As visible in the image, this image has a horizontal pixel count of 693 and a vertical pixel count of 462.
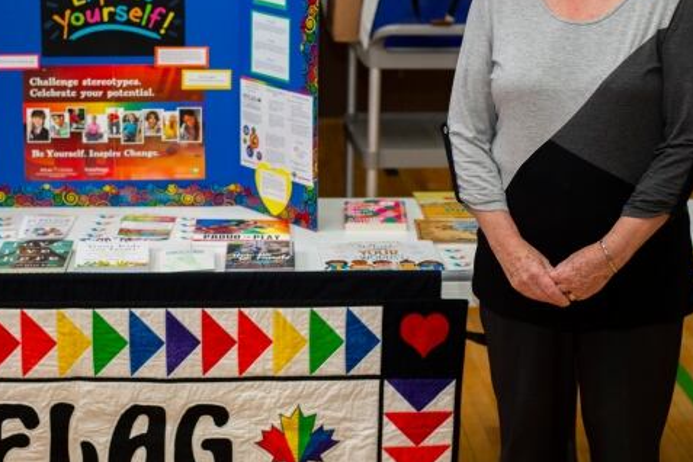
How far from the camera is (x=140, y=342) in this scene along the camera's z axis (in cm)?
276

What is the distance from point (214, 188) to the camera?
315 cm

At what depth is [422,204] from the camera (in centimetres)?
327

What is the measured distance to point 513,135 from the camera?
2.43 metres

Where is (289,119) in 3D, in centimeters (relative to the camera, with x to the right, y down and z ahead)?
(-11, -23, 298)

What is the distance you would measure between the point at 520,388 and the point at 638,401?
19cm

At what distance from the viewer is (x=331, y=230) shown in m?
3.07

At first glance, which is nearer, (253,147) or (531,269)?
(531,269)

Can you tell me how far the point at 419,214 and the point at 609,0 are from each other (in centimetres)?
93

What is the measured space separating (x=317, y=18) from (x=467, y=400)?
1.50 m

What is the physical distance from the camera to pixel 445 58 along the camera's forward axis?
17.0ft

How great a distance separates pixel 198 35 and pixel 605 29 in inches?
39.1

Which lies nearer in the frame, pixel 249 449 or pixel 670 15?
pixel 670 15

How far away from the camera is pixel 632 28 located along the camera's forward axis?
2.35 meters

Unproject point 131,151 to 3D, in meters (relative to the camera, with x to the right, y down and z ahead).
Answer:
(-0.46, -0.17, 3.11)

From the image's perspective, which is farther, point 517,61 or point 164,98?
point 164,98

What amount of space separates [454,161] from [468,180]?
0.05 meters

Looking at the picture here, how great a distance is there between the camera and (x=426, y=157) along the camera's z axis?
527cm

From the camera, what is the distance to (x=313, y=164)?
2996 mm

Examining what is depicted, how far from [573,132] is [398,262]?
0.59m

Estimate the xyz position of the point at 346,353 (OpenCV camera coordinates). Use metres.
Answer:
(0.00, 0.23, 2.79)
